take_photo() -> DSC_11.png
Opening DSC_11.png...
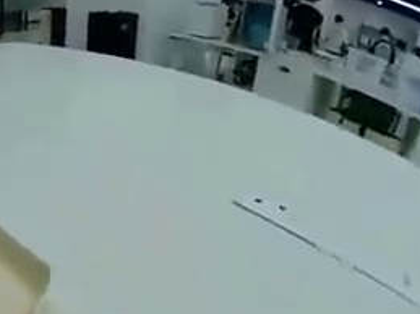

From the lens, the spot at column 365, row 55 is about 200cm away.
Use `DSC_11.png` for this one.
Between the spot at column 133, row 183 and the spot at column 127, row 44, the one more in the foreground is the spot at column 133, row 183.
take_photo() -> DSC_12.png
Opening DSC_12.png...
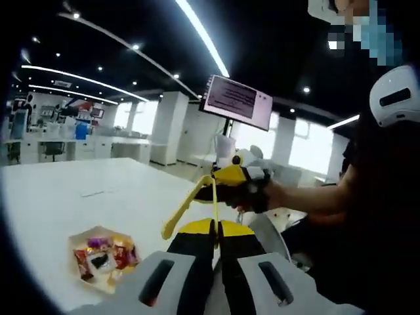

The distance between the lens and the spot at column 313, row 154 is 379cm.
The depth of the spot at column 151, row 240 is 33cm.
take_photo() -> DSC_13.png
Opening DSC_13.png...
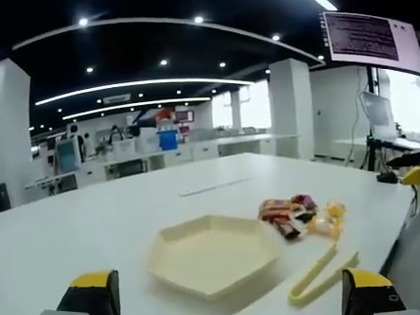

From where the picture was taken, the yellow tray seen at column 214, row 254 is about 30cm away.
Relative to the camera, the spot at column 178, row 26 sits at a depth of 280cm.
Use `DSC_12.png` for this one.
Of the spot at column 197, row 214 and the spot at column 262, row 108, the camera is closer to the spot at column 197, row 214.
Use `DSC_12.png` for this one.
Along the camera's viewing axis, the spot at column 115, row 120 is 454cm out.
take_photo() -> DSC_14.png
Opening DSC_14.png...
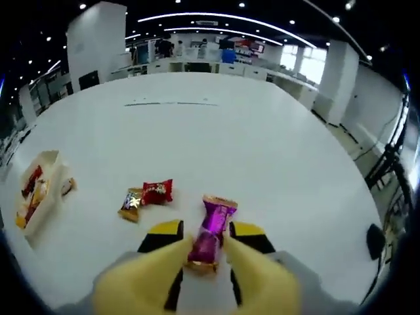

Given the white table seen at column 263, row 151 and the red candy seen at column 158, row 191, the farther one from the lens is the white table.
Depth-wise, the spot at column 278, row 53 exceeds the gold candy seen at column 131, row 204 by 324cm.
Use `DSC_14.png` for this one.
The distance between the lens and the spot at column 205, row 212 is 15cm.
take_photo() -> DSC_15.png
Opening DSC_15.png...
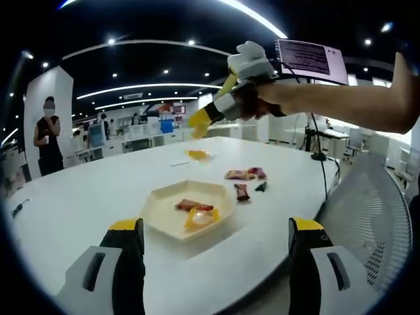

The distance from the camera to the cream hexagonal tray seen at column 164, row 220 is 26cm.
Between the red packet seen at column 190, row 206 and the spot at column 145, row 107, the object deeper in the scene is the spot at column 145, row 107.
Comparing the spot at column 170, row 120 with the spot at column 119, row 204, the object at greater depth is the spot at column 170, row 120.
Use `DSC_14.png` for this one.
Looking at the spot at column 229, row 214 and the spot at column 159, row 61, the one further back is the spot at column 159, row 61.
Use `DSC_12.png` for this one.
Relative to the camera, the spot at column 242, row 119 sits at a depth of 104cm.
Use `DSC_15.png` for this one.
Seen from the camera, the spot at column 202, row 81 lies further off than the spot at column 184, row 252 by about 462cm.
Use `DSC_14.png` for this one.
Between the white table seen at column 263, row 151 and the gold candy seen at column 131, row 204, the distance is 22cm.
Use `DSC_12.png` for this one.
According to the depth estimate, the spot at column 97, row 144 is 175cm from the camera.
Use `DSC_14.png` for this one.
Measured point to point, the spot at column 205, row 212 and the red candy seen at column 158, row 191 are 6cm apart.
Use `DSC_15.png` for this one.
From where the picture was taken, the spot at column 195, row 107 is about 532cm away.
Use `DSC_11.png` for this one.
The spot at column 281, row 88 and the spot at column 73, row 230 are 212cm apart.
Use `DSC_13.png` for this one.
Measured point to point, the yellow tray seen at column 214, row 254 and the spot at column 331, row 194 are 41cm apart.
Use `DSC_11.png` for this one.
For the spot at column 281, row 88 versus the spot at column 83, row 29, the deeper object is the spot at column 83, row 29.
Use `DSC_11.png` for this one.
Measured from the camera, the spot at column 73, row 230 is 33cm away.
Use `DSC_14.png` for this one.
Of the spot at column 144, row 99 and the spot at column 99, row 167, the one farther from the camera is the spot at column 144, row 99.
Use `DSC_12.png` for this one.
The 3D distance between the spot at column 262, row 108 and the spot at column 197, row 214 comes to 96cm.
